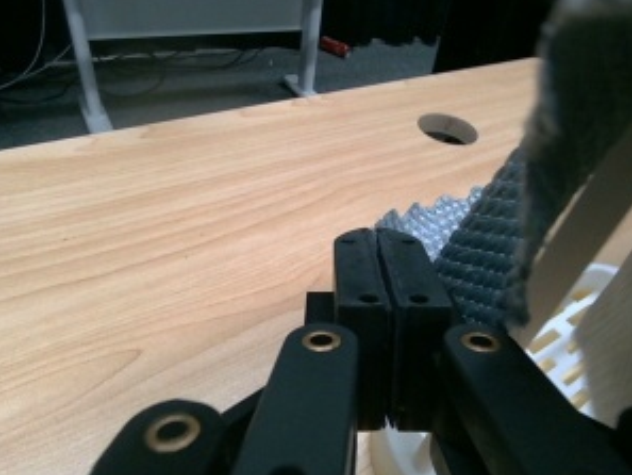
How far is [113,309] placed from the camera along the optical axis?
0.209m

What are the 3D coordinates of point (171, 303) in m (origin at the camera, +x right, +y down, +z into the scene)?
(-0.067, 0.031, 0.215)

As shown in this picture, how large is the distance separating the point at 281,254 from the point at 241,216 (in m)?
0.037

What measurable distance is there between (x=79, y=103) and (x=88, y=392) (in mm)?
1566

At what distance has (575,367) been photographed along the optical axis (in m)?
0.199

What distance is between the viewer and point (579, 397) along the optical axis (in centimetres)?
18.9

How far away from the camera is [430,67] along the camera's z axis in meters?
2.193

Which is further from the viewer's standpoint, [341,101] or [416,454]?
[341,101]

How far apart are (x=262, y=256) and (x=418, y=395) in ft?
0.568

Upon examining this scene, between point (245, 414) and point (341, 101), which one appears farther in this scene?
point (341, 101)

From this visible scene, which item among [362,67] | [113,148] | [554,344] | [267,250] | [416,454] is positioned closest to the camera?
[416,454]

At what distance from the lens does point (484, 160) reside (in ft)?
1.131

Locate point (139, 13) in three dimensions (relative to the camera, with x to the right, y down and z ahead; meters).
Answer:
(-0.514, -0.653, 1.363)

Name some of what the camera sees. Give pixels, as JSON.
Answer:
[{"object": "white bar", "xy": [611, 201]}]

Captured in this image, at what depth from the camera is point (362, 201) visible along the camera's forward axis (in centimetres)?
28.9

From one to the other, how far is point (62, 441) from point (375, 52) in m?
2.317

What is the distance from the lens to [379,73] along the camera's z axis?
205.6 cm

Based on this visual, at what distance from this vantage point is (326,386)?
60mm
